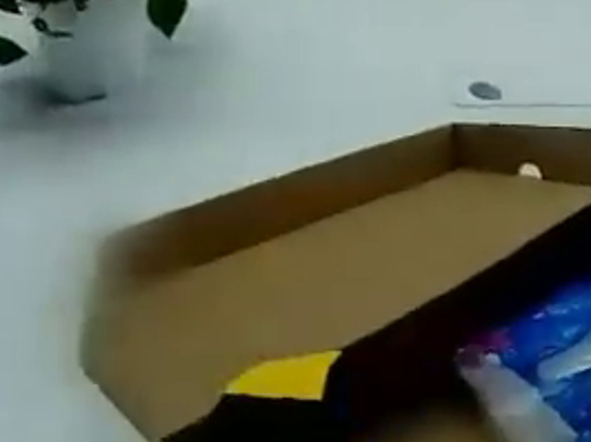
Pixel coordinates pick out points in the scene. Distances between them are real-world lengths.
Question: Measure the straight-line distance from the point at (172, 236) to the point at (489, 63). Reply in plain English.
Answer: roughly 475 millimetres

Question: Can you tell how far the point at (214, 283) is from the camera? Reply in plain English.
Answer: Around 289 millimetres.

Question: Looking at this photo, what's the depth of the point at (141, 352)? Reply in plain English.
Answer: It's 225 millimetres away.

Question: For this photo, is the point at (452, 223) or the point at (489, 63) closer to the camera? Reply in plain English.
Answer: The point at (452, 223), by the look of it.

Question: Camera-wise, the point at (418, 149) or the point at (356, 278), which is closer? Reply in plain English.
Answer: The point at (356, 278) is closer.

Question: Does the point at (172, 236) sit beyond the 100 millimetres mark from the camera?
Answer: yes

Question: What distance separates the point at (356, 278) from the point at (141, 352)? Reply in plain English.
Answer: Looks like 121 millimetres.

